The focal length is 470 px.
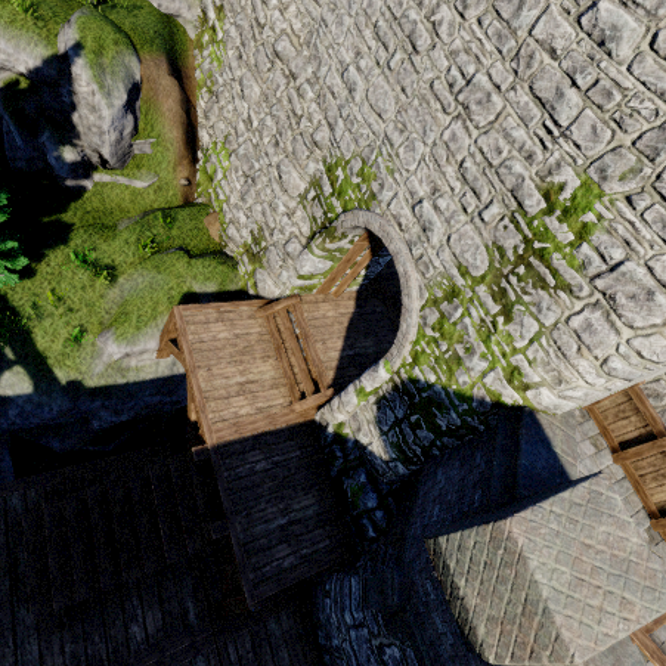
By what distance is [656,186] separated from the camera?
5.00 m

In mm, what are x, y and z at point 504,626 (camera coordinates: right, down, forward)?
(1835, 3105, 5236)

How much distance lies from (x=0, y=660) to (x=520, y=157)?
11403 millimetres

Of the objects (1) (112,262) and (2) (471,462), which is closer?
(2) (471,462)

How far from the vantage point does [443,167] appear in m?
7.40

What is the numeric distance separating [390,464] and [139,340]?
21.6 ft

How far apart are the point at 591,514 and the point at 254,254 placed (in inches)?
367

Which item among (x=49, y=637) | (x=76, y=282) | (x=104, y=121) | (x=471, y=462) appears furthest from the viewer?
(x=76, y=282)

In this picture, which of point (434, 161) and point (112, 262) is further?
point (112, 262)

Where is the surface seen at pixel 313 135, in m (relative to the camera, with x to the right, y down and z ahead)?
(-0.41, -4.34, 10.02)

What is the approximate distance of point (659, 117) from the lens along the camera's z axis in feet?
16.0

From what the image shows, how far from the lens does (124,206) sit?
1247 cm

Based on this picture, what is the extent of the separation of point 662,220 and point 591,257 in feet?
2.83

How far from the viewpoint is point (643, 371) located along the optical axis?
19.1 feet

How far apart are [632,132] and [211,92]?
35.7 ft

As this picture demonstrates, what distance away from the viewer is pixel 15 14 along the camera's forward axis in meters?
9.81

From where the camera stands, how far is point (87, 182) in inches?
466

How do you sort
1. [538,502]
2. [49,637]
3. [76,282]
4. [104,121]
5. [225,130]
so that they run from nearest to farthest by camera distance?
1. [538,502]
2. [49,637]
3. [104,121]
4. [76,282]
5. [225,130]

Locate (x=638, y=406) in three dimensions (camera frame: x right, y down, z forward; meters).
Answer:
(5.48, 1.29, 8.39)

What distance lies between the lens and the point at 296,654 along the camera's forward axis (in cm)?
1045

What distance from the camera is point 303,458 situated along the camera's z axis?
408 inches

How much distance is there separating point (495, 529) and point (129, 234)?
35.1ft
